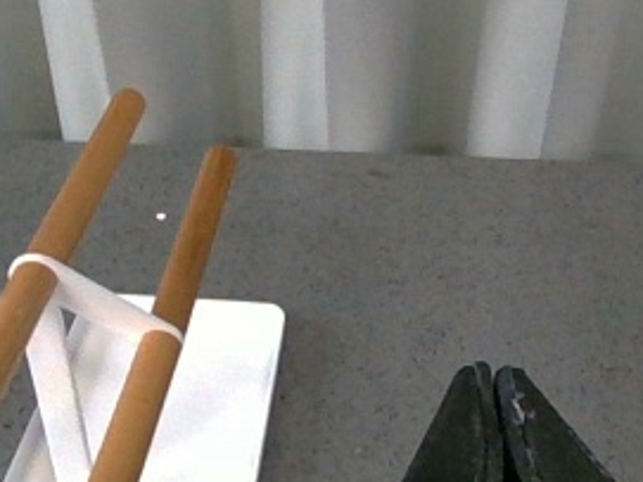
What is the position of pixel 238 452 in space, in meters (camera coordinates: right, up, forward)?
(-0.037, -0.095, 0.437)

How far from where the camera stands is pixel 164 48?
2.091 feet

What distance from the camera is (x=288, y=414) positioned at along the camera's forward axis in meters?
0.46

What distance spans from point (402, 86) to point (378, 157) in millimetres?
51

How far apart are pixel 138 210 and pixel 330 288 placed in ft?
0.46

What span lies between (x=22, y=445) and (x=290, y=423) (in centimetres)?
12.1

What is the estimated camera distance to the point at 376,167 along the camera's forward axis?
0.64 metres

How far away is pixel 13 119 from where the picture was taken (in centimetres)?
70.8

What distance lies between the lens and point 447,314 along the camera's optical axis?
51.7cm

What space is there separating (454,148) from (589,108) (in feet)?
0.33

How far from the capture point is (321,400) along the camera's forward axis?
46.7cm

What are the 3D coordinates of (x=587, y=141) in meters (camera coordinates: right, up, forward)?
(0.188, 0.070, 0.654)

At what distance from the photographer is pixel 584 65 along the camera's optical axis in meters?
0.61

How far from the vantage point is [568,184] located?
24.70 inches

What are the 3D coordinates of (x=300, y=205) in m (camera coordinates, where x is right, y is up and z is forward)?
(-0.013, 0.023, 0.604)

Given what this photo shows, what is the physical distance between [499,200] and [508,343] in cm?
13.8

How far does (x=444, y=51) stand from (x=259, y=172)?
14.9 cm

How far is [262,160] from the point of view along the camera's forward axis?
65.1cm
